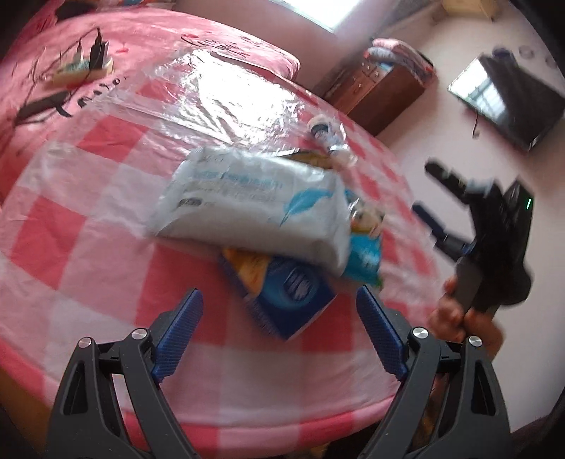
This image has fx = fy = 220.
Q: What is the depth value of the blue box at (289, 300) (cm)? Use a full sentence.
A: The distance from the camera to the blue box at (289, 300) is 13.2 centimeters.
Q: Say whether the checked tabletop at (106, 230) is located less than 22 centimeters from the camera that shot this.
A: Yes
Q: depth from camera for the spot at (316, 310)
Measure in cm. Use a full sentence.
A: Looking through the camera, the spot at (316, 310) is about 13.8 centimeters away.
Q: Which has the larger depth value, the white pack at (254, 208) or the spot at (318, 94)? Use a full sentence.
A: Of the pair the white pack at (254, 208) and the spot at (318, 94), the one farther out is the spot at (318, 94).
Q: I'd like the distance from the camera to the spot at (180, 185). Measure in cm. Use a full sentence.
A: The distance between the lens and the spot at (180, 185) is 14.5 centimeters.
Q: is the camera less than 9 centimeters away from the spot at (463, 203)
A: No
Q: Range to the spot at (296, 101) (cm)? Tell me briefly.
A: The depth of the spot at (296, 101) is 36.7 centimeters.
